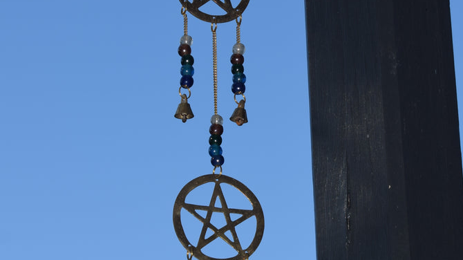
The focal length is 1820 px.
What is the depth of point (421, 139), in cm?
102.8
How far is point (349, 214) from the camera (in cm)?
102.7
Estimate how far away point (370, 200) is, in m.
1.02
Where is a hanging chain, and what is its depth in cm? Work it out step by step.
Pixel: (215, 68)
Edges: (213, 24), (216, 114)
Size in pixels = √((216 - 213)² + (114 - 24)²) = 90 px
True size ≈ 6.0 cm
Distance from the camera = focal length · true size / size in pixels = 1820 · 6.0 / 90 = 121.3 cm
